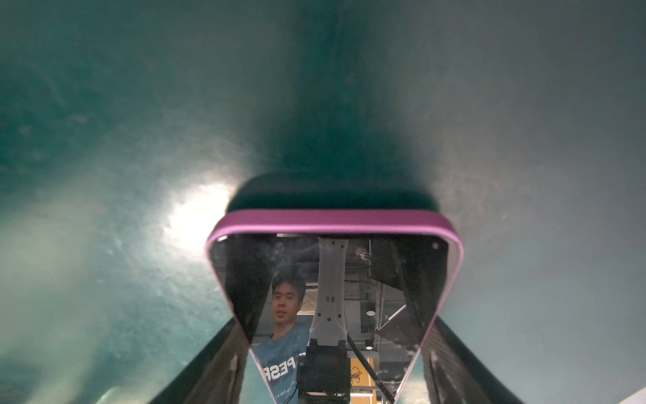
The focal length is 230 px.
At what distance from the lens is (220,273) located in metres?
0.07

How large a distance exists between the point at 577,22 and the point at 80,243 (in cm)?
14.0

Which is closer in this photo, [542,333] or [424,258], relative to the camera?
[424,258]

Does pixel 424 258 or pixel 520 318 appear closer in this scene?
pixel 424 258

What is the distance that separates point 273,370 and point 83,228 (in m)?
0.08

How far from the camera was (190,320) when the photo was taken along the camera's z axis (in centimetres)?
9.7

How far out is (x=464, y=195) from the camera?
0.216 ft

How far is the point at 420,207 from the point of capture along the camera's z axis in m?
0.07

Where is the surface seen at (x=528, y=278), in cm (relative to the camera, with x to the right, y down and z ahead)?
(7.4, 3.0, 8.7)

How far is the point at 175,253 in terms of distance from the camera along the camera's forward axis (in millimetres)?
76

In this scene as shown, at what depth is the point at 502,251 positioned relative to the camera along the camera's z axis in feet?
0.26

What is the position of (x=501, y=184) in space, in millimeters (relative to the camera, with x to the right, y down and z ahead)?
(47, -3, 64)

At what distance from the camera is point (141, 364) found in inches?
4.65

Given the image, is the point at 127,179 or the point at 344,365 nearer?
the point at 127,179

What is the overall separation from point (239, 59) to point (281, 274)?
54 millimetres

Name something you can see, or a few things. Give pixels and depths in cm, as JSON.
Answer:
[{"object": "purple-edged phone", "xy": [328, 280], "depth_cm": 7.0}]

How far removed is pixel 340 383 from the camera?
0.10 m

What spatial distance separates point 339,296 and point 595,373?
18.1 cm
